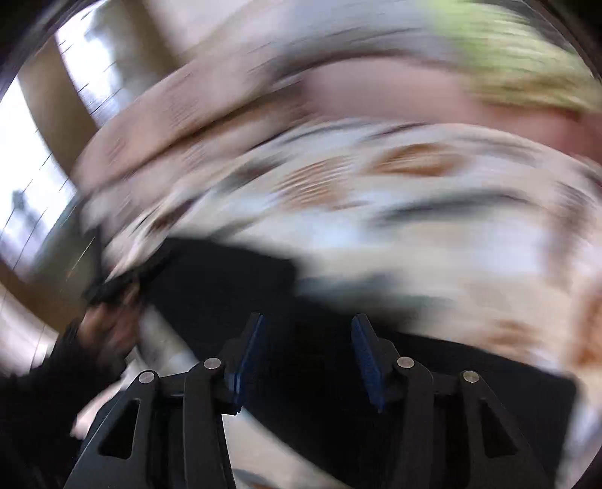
### At what distance from the camera does the surface at (322,338) appear?
approximately 0.184 meters

### From the camera's point of view, is the surface at (368,143) or the surface at (464,152) farther away?
the surface at (368,143)

### What distance separates the black pants at (233,286) from the camera?
approximately 0.255 meters

### What's the 3D distance the black pants at (233,286) to the surface at (461,122)?
approximately 0.543 meters

### How far off is the surface at (217,166) from whoever took this picture?
approximately 0.500 meters

### Quick one: how much further out is the surface at (461,122) than the surface at (422,293)?
approximately 0.170 meters

### In this picture, how far from the camera is the surface at (303,369)?
approximately 0.171 meters

